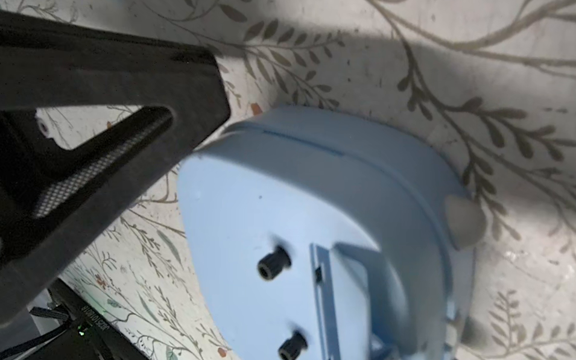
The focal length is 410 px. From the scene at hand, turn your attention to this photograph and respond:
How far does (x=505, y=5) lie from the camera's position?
8.3cm

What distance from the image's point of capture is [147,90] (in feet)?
0.374

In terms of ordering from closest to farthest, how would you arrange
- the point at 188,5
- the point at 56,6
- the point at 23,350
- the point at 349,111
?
the point at 349,111, the point at 188,5, the point at 56,6, the point at 23,350

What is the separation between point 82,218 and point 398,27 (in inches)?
3.79

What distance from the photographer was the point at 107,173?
4.93 inches

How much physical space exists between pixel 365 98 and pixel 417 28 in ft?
0.091

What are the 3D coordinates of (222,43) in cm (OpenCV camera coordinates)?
(-2.3, -4.8, 16.1)

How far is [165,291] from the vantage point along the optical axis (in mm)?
317

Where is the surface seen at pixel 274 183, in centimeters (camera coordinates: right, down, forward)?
(-0.2, 0.0, 10.7)

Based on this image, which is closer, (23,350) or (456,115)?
(456,115)

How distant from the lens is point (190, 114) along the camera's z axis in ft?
0.401

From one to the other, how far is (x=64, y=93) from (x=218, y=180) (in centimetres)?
4.0

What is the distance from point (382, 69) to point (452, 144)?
2.9 centimetres

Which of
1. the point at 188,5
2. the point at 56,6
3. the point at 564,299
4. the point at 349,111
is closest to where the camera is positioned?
the point at 564,299

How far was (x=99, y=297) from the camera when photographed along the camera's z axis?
44.5 cm

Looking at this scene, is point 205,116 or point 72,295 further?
point 72,295

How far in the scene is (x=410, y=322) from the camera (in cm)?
9.4

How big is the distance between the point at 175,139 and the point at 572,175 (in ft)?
0.350

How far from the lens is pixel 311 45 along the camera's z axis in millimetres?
130

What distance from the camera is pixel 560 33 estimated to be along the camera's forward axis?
0.077m

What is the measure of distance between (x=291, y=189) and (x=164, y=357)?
0.330m

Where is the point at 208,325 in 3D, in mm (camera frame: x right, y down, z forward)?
(-47, 87, 290)
